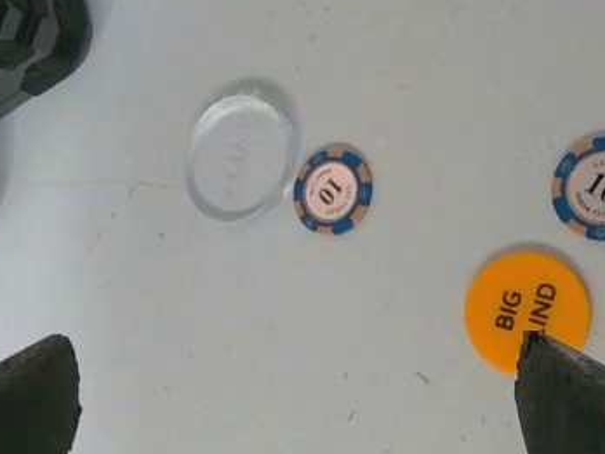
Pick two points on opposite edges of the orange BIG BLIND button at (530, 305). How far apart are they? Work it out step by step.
True span ~ 4.9 cm
Opposite edges: (466, 330), (585, 284)
Span in pixels = sqrt((585 - 466)**2 + (330 - 284)**2) = 128 px
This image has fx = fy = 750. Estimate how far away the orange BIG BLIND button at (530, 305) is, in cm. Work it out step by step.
Depth = focal length * true span / span in pixels = 750 * 4.9 / 128 = 28.7 cm
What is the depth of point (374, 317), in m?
0.330
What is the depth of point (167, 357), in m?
0.388
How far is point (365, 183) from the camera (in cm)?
33.8
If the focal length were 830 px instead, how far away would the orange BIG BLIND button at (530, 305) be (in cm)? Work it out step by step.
Depth = focal length * true span / span in pixels = 830 * 4.9 / 128 = 31.8 cm
